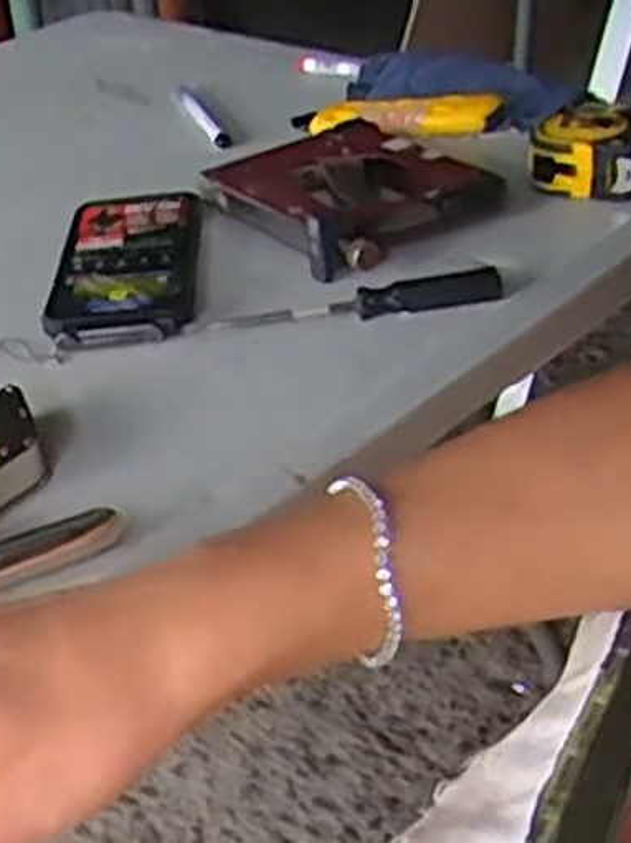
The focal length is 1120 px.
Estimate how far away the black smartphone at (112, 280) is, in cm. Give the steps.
Edge pixels: (46, 301), (196, 301)
True size across the view ~ 8.6 cm
Size in the image = 196 - 46 = 150 px
Depth = focal length * true size / size in the image = 1120 * 8.6 / 150 = 64.2 cm
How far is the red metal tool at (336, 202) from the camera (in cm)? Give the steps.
Edge pixels: (203, 171), (504, 186)
True size across the view ~ 18.0 cm
Size in the image = sqrt((504 - 203)**2 + (186 - 171)**2) = 301 px
Depth = focal length * true size / size in the image = 1120 * 18.0 / 301 = 67.0 cm
